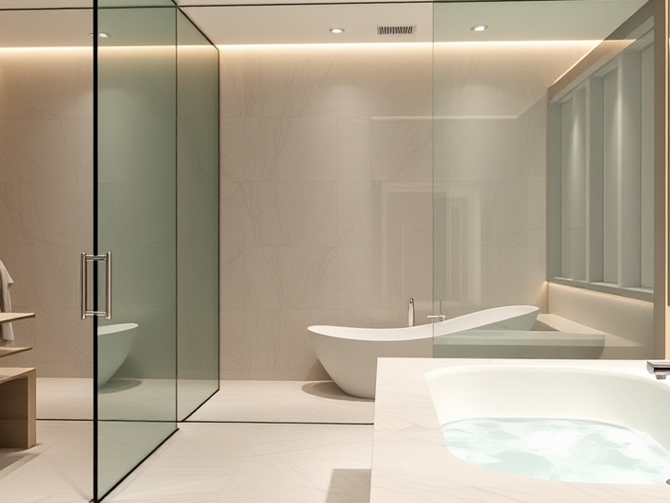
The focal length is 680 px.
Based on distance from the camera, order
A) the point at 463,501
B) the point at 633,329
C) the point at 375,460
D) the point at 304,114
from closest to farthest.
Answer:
the point at 463,501 → the point at 375,460 → the point at 633,329 → the point at 304,114

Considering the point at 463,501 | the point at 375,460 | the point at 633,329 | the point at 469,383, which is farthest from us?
the point at 633,329

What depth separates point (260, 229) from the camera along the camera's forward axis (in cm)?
552

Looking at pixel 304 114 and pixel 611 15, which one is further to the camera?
pixel 304 114

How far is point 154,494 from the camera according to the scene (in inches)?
128

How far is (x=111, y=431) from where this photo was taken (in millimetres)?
3306

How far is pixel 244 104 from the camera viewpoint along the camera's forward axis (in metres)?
5.51

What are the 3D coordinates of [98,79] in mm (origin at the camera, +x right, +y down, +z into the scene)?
(-1080, -786, 3147)

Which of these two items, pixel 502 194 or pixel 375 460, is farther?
pixel 502 194

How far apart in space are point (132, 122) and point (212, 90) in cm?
188

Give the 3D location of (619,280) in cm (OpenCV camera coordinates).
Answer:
(161, 16, 380)

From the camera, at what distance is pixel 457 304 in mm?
3989

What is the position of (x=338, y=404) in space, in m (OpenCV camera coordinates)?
(0.03, 1.09, 4.88)

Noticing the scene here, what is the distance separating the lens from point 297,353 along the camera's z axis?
5542mm

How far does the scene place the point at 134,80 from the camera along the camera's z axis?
139 inches

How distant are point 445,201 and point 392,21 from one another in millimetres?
1505

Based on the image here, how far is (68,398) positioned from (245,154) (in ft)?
7.53

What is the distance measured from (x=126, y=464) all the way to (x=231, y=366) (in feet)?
6.91

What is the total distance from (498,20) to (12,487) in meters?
3.59

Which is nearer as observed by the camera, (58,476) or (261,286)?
(58,476)

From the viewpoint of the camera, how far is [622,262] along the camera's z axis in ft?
12.4

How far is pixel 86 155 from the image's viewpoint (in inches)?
220

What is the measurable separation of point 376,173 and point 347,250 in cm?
66
